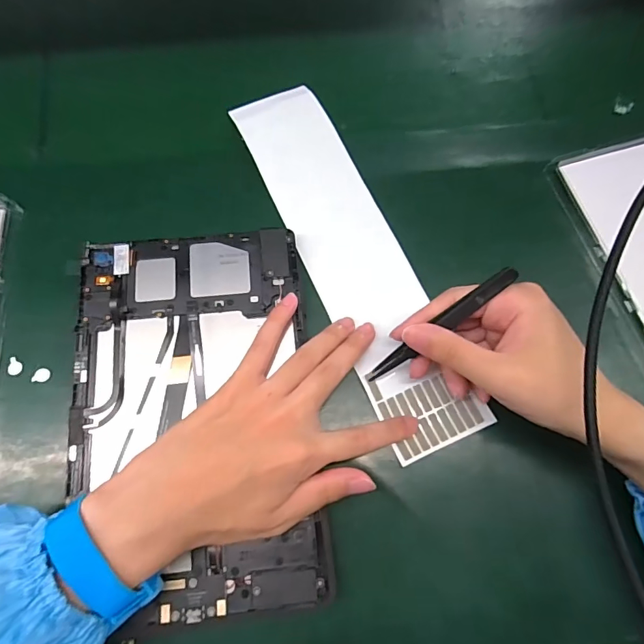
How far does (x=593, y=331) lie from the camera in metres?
0.230

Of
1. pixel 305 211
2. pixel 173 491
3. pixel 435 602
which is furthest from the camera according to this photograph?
pixel 305 211

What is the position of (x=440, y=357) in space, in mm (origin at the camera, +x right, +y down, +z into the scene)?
(70, 21, 257)

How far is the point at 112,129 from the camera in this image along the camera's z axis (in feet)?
1.183

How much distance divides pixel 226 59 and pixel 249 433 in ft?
1.129

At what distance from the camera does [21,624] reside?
18.6 centimetres

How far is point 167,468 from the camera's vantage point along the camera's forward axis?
22.5 cm

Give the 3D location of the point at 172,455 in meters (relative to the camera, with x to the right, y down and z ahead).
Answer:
(-0.079, 0.070, 0.229)

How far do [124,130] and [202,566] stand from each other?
33.3cm

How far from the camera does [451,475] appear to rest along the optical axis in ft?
0.934

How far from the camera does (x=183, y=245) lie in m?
0.311

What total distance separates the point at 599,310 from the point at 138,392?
27.4cm

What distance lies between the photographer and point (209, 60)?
0.395 m

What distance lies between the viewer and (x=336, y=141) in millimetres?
355

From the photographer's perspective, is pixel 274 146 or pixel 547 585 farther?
pixel 274 146

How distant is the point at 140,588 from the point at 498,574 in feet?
0.683

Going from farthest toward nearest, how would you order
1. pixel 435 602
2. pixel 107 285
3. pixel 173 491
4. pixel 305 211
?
pixel 305 211, pixel 107 285, pixel 435 602, pixel 173 491

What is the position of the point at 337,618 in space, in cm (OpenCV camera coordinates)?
(0.9, 17.4, 25.5)

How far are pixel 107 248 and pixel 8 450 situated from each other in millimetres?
146

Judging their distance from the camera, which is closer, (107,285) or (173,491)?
(173,491)

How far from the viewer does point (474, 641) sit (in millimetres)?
255

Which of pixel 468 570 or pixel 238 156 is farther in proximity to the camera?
pixel 238 156

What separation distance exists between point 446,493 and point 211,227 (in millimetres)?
257
